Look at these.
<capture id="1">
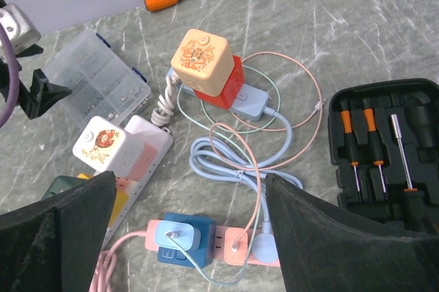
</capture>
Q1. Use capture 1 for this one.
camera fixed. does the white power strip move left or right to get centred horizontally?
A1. right

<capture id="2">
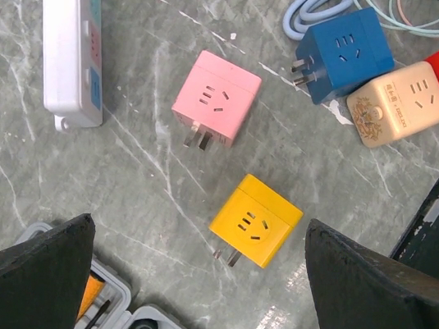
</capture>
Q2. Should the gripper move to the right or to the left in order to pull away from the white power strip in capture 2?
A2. right

